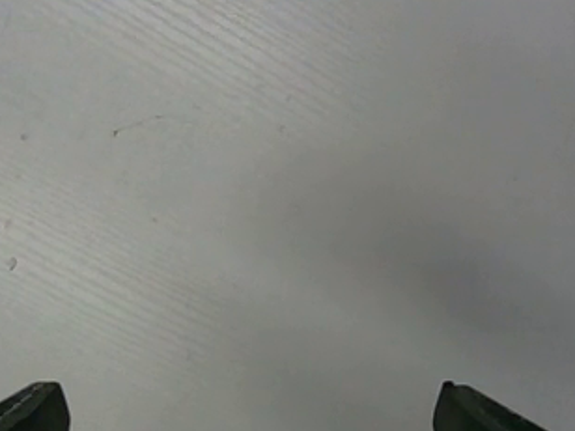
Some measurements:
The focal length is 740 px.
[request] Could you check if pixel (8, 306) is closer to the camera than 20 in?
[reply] Yes
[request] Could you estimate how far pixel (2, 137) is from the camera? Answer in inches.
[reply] The camera is 11.2 in from pixel (2, 137).
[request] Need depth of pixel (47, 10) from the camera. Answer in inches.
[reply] 11.0 in from the camera.
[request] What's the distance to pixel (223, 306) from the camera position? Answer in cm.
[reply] The camera is 29.1 cm from pixel (223, 306).
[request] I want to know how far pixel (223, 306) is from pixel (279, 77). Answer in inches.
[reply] Approximately 3.6 in.
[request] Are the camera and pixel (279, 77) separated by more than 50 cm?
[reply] No
